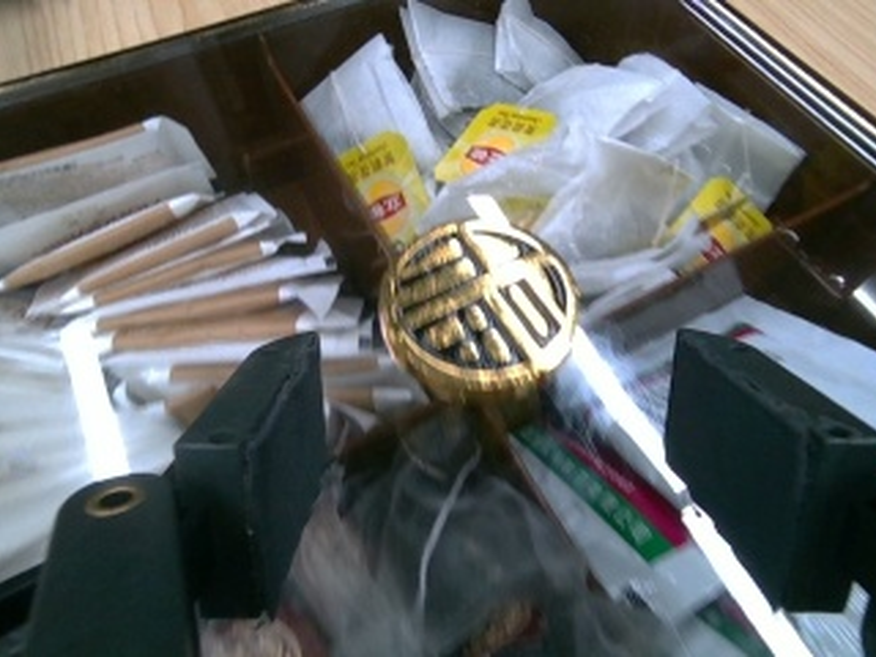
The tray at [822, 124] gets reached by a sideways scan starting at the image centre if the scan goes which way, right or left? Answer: right
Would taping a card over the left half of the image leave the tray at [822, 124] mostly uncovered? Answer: yes
